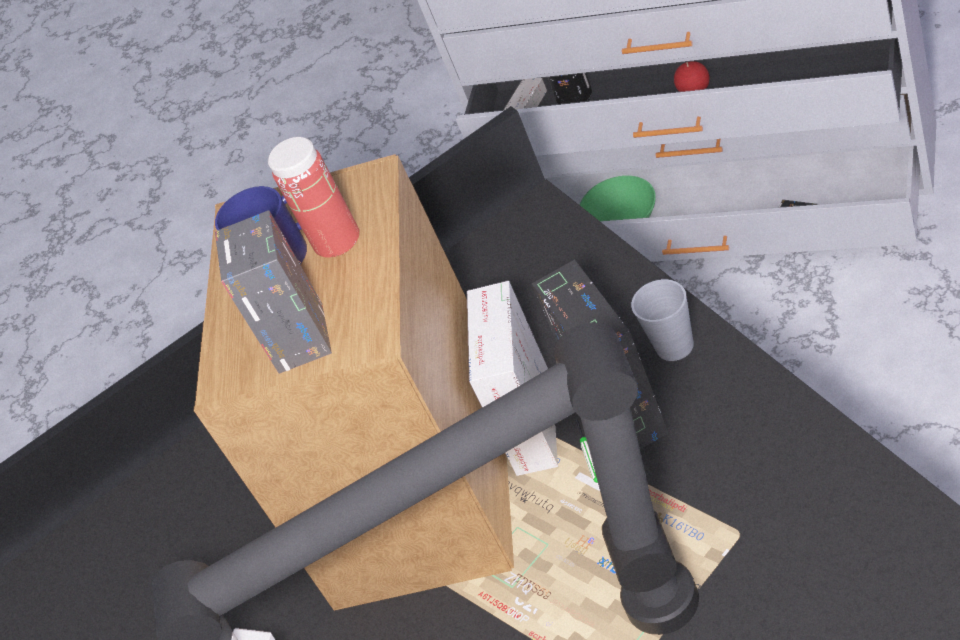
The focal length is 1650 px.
- What's the distance to pixel (361, 211) from the camera position (m)?
- ~2.03 m
- Give me the range from the camera to the box @ (272, 292). Report lengths in m.
- ~1.80 m
- As seen in the photo, which lies farther from the camera: the screwdriver @ (587, 453) or the jar @ (313, 197)?
- the screwdriver
- Please estimate how far the screwdriver @ (587, 453) lies from the box @ (272, 292). Report lengths in m.
- ~0.60 m
- Need the closer of pixel (321, 234) and pixel (915, 425) to the camera.
- pixel (321, 234)
- What distance separates pixel (597, 244) from pixel (321, 234) (m)?
- ~0.65 m
